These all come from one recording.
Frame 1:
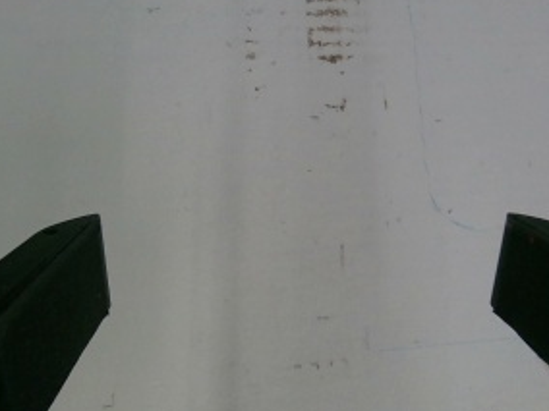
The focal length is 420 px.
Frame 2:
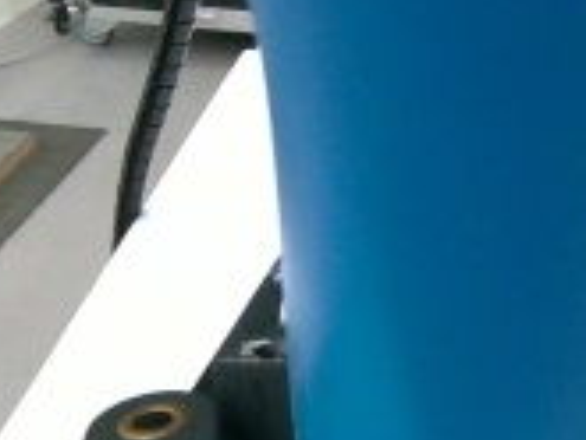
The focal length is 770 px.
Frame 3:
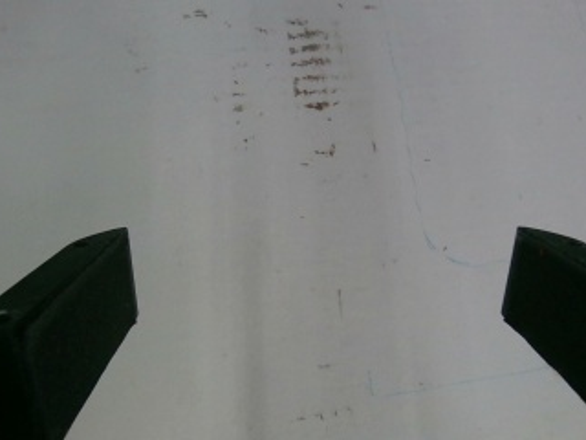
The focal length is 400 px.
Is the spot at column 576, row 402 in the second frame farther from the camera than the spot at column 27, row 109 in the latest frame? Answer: no
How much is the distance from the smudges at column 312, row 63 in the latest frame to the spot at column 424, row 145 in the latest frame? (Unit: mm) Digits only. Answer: 98
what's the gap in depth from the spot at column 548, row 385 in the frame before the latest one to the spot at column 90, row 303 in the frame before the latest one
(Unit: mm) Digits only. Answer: 281
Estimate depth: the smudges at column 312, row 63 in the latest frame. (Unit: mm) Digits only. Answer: 281
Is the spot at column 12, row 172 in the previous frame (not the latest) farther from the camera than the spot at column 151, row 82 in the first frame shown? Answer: yes
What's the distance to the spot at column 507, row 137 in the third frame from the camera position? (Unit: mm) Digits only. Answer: 299
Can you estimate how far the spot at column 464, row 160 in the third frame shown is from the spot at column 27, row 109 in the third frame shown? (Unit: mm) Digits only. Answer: 290
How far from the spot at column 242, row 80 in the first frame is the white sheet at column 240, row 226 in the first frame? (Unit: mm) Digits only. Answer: 94
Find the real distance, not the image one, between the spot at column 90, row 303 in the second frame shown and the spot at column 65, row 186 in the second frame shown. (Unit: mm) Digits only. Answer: 1380
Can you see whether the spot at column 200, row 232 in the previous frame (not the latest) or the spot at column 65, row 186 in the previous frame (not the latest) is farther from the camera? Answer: spot at column 65, row 186 in the previous frame (not the latest)
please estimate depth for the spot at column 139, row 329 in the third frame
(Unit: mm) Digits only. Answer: 225
